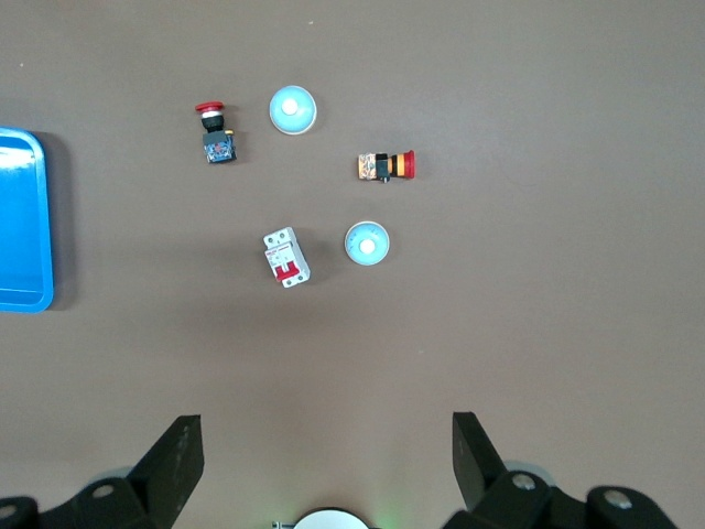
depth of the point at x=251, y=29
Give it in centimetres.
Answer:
57.3 centimeters
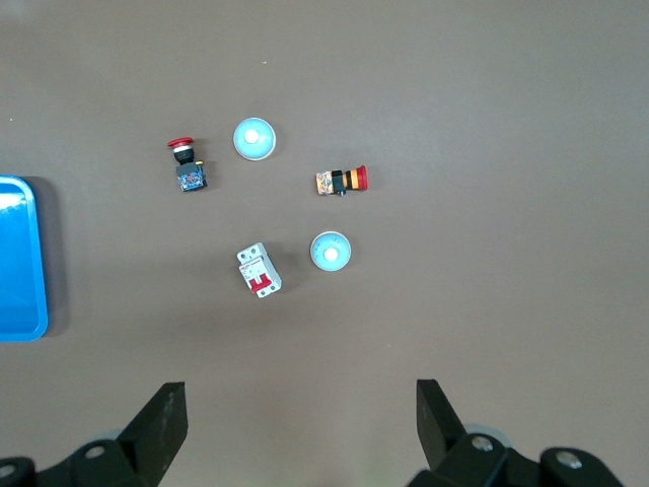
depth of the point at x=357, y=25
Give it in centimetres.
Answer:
59.1 centimeters
